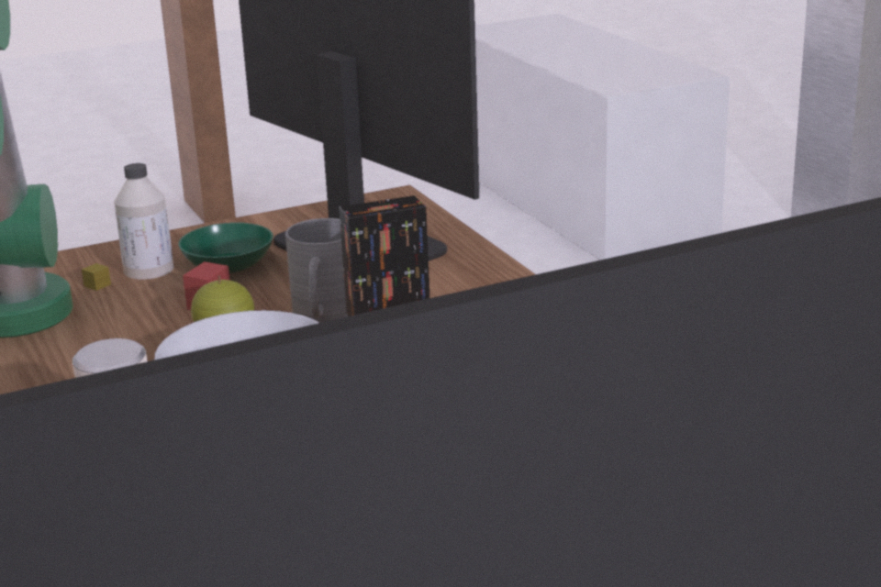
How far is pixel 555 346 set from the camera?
0.99 metres

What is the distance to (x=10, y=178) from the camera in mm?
1624

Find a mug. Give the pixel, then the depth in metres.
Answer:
(317, 269), 1.621 metres

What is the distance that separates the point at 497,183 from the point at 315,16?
208.8 centimetres

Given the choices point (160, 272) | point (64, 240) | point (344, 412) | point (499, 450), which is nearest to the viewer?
point (344, 412)

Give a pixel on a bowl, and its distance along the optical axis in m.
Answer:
(227,245), 1.911 m

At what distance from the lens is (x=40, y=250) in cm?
166.0

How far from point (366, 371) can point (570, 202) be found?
2.63 meters

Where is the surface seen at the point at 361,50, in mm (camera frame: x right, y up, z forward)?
(-104, 318, 1768)

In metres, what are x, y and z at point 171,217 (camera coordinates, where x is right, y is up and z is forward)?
(-0.765, 0.215, 3.832)

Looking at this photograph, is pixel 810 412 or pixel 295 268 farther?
pixel 295 268

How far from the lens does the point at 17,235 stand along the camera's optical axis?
164.7 centimetres

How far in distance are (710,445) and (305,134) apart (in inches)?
39.44

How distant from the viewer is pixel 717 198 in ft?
11.45

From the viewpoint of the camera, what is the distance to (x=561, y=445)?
1.03 meters

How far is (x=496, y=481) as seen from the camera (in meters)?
1.01

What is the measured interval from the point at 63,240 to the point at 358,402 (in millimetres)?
2940

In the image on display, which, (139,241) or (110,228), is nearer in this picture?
(139,241)

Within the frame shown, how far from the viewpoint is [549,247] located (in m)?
3.53
